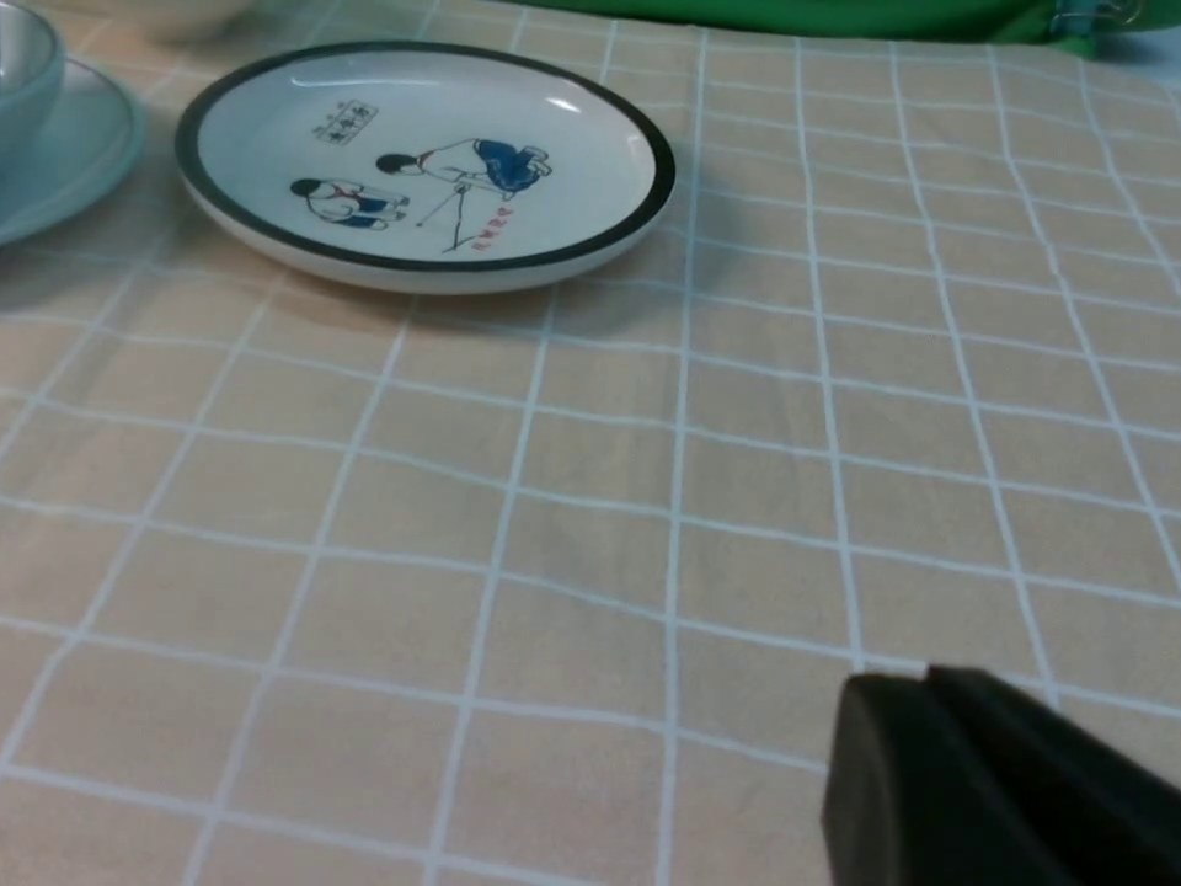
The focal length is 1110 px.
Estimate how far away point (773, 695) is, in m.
0.28
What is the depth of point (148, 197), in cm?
43.0
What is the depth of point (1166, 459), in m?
0.37
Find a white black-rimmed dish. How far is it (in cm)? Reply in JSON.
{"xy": [422, 167], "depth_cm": 46.2}
